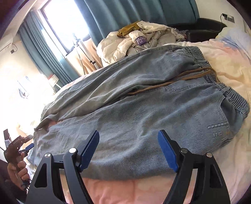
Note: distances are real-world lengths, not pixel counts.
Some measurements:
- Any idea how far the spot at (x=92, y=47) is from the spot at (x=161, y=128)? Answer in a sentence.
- A straight line from the spot at (x=92, y=47) to the spot at (x=161, y=128) would be 59.1 inches long.
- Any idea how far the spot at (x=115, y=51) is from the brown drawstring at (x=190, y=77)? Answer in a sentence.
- A straight line from the spot at (x=115, y=51) to the brown drawstring at (x=190, y=77) would be 32.8 inches long.
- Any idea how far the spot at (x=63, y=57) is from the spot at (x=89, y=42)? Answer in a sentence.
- A straight line from the spot at (x=63, y=57) to the spot at (x=89, y=42) would be 23.3 inches long.
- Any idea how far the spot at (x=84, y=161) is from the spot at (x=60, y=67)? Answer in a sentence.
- A straight line from the spot at (x=84, y=161) to the spot at (x=60, y=67) would be 72.8 inches long.
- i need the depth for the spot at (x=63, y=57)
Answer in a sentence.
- Seen from the camera, the spot at (x=63, y=57) lies at a depth of 50.3 inches.
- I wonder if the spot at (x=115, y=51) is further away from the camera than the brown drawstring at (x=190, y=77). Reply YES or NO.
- YES
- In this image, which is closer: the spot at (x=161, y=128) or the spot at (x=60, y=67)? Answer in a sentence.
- Depth-wise, of the spot at (x=161, y=128) and the spot at (x=60, y=67), the nearer is the spot at (x=161, y=128).
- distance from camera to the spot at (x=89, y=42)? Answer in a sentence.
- The distance between the lens and the spot at (x=89, y=42) is 44.6 inches.
